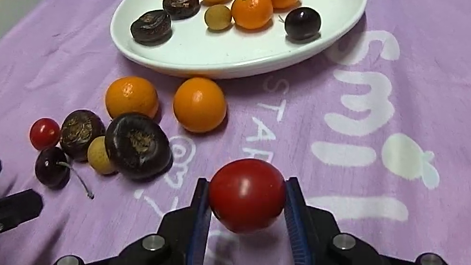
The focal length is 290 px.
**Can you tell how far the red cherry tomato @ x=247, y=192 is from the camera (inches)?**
4.1

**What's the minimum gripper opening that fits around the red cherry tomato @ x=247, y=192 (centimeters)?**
2.9

